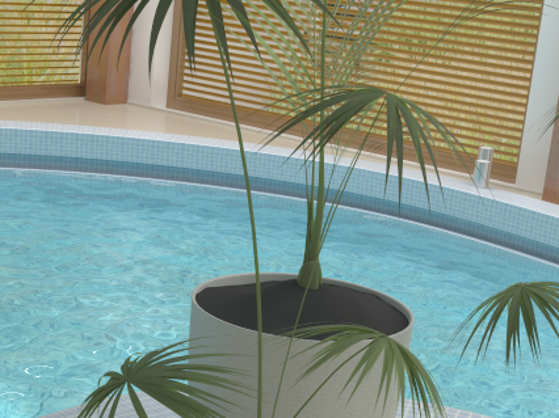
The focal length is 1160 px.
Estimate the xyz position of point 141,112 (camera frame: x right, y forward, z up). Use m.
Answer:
(-1.34, 11.28, 0.94)

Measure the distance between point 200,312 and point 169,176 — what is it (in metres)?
6.30

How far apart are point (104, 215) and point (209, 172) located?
1579 millimetres

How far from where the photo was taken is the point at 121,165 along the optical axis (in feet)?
31.2

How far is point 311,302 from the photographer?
10.9ft

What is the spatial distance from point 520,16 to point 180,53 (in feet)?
11.6

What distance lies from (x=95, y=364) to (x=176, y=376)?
2.89 m

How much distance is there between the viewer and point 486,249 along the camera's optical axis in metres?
8.25

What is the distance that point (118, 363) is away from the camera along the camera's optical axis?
5.31m

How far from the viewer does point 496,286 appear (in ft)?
24.0

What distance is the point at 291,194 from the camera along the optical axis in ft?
30.8

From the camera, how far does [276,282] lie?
373 cm

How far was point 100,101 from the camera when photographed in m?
11.5

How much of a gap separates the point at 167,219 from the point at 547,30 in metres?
3.24

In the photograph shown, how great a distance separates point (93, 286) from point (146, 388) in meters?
4.06

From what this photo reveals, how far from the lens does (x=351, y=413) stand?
3208 millimetres

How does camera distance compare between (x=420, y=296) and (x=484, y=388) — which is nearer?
(x=484, y=388)

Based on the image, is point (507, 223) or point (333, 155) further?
point (333, 155)

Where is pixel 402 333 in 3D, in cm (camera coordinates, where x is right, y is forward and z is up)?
(34, 327, -35)

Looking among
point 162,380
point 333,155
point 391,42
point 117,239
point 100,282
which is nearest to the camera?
point 162,380

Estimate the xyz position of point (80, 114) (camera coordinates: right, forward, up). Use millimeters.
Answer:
(-1836, 10748, 869)

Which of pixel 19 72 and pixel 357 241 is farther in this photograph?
pixel 19 72

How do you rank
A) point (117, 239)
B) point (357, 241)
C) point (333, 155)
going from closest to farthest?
1. point (117, 239)
2. point (357, 241)
3. point (333, 155)
